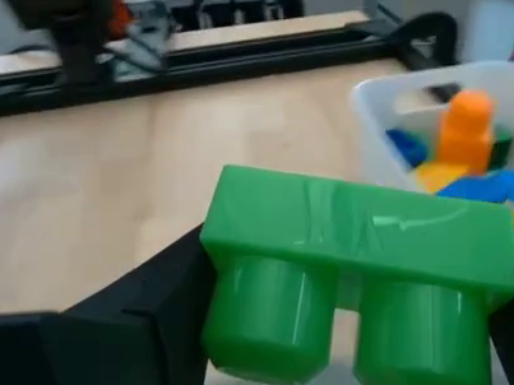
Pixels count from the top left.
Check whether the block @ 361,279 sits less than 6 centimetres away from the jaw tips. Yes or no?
yes
